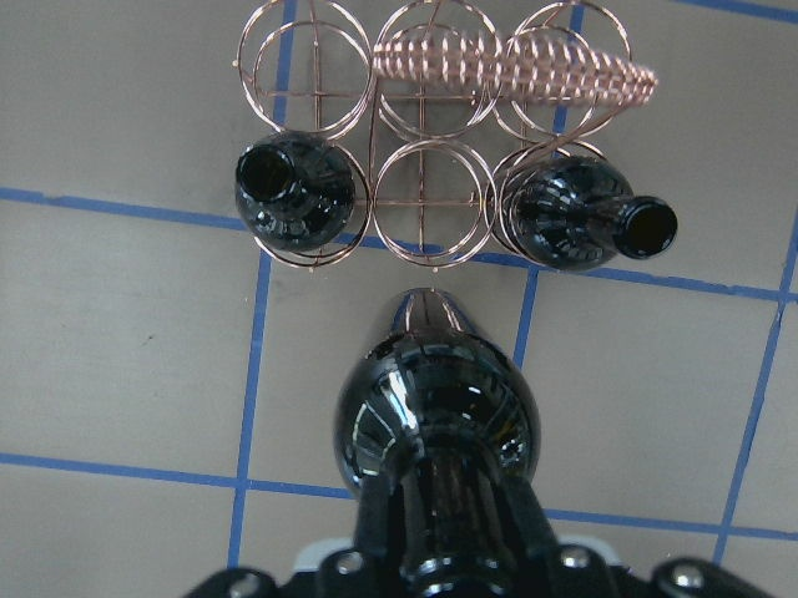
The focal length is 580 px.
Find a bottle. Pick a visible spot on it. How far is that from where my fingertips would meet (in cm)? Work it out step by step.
Where the fingertips would meet: at (445, 511), depth ≈ 16.0 cm
Bottle: at (294, 183), depth ≈ 24.7 cm
Ahead = object depth - fingertip depth = 24.7 - 16.0 = 8.7 cm
Right of the fingertips ≈ -5.9 cm
Down from the fingertips ≈ -10.8 cm
Straight-line distance = √(ahead² + right² + down²) = √(8.7² + (-5.9)² + (-10.8)²) = 15.1 cm
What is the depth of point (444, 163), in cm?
49.2
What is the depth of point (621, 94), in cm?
19.1
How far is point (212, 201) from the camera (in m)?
0.490
